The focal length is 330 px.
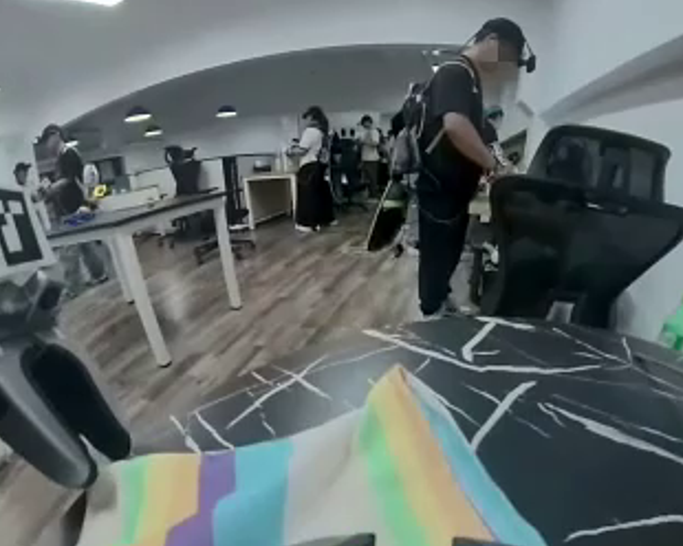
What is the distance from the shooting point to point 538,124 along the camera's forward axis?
302.0 cm

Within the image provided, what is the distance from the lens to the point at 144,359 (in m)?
1.81

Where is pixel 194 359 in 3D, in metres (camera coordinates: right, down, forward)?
(-0.804, 0.429, 1.752)

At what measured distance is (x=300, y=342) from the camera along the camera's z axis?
1.83 meters

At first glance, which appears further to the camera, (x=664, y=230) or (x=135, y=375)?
(x=135, y=375)

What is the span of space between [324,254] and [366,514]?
10.881 feet

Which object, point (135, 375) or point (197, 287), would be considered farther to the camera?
point (197, 287)

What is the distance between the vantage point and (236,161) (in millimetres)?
4358

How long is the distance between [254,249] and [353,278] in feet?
5.00

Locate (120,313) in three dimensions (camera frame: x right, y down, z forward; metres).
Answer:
(-1.743, 0.225, 2.508)

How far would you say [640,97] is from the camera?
1.23 metres

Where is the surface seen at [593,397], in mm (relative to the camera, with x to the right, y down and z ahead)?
(230, 103, 233)

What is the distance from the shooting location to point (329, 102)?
186.44 inches

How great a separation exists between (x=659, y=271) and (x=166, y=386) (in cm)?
223.4

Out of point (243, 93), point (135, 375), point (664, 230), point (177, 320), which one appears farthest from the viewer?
point (243, 93)

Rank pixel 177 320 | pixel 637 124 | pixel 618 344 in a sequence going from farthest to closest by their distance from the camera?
pixel 177 320 > pixel 637 124 > pixel 618 344

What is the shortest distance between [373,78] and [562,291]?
14.389 feet

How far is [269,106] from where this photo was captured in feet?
15.71

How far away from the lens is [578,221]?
2.252 ft

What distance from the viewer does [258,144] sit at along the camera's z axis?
5001mm

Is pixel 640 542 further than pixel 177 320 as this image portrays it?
No

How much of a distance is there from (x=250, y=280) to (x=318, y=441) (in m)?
2.77

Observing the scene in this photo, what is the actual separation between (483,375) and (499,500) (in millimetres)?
146
